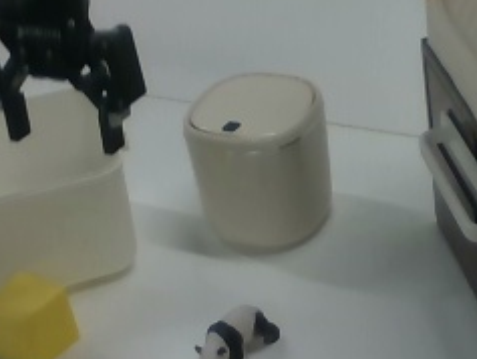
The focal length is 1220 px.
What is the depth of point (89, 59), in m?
0.966
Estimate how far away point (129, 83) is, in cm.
95.5
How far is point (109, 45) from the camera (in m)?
0.921
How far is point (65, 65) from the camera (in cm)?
94.1
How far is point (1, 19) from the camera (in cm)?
92.1
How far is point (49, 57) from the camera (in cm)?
94.1
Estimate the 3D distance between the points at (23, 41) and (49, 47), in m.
0.028
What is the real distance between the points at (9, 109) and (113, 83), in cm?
11.3
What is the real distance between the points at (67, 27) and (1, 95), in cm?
10.0
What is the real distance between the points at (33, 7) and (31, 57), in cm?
6.2
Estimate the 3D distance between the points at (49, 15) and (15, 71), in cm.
7.4
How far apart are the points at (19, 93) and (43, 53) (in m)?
0.077
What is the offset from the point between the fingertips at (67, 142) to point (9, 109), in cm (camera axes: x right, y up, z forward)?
-4.7, 2.6, -0.4
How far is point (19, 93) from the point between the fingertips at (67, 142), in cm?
5.7
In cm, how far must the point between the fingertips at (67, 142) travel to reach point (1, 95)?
6.5
